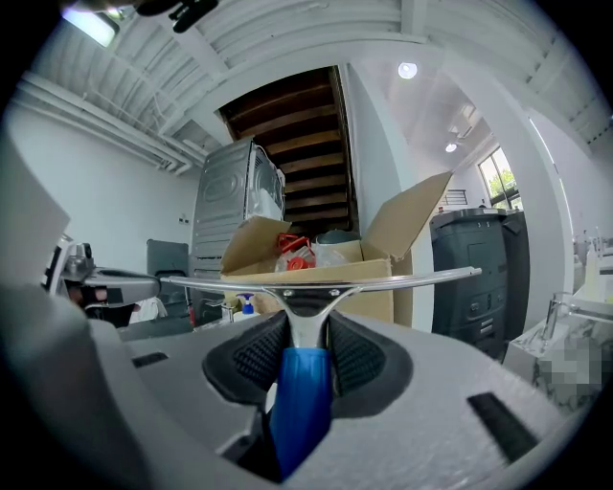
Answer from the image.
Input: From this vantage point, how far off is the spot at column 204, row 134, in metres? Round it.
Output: 1.40
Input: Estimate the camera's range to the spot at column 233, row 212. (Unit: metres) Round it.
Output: 0.78
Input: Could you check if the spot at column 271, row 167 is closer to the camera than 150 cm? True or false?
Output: True.
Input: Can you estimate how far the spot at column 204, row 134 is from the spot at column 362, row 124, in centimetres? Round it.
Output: 193
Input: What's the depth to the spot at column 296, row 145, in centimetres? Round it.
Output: 145
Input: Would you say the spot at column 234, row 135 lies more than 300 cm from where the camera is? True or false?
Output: False.
